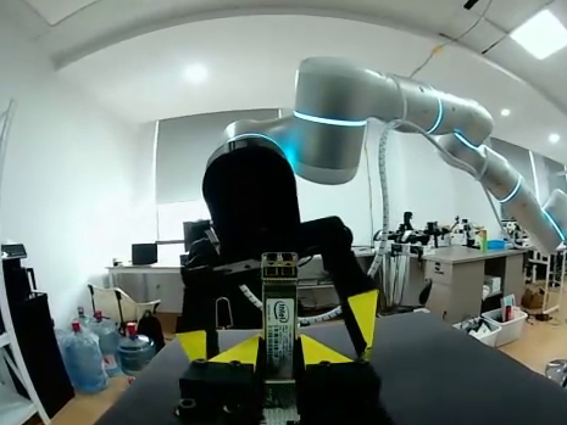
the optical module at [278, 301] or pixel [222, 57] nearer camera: optical module at [278, 301]
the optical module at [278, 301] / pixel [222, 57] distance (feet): 8.0
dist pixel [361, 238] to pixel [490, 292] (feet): 5.5
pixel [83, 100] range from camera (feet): 5.9
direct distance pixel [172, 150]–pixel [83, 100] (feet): 4.6
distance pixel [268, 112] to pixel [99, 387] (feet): 11.0
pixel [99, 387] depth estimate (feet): 3.5
